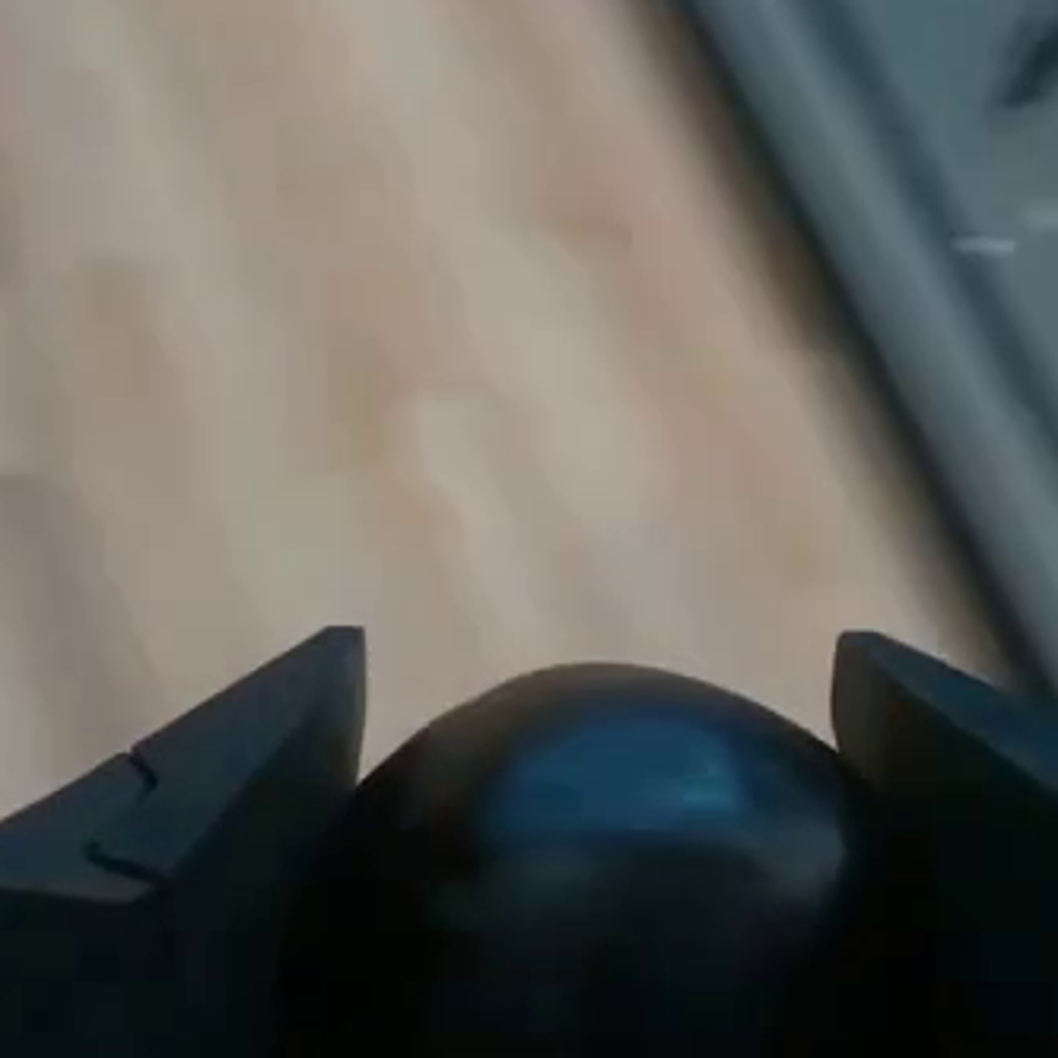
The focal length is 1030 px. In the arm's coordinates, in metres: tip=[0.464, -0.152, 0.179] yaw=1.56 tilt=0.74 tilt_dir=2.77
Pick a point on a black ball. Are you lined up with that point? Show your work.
Black ball: pixel (602, 821)
Where the gripper would land if lowered vertically: (353, 766)
Gap right in the image: about -0.014 m (measured parallel to the ground, though from here the point appears right of the landing spot)
Gap up in the image: about -0.016 m
Image right, in the arm's axes = (cos(yaw), sin(yaw)) = (cos(1.56), sin(1.56)) = (0.011, 1.000)
Image up, in the arm's axes = (-sin(yaw), cos(yaw)) = (-1.000, 0.011)
Move = gap right * image right + gap up * image up = -0.014 * (0.011, 1.000) + (-0.016) * (-1.000, 0.011) = (0.016, -0.014) m
Target = tip + move = (0.464, -0.152) + (0.016, -0.014) = (0.480, -0.166) m
Distance to move = sqrt(0.016^2 + (-0.014)^2) = 0.021 m
Lined up (within 0.02 m)? 0.021 >= 0.02, so no
